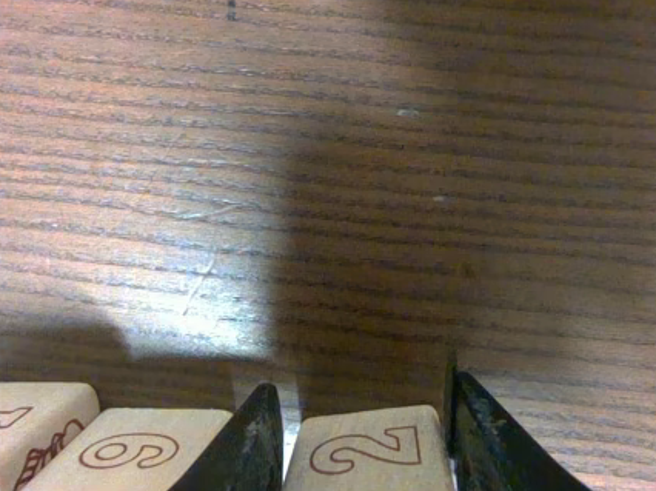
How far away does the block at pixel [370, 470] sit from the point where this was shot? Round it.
Approximately 8 cm.
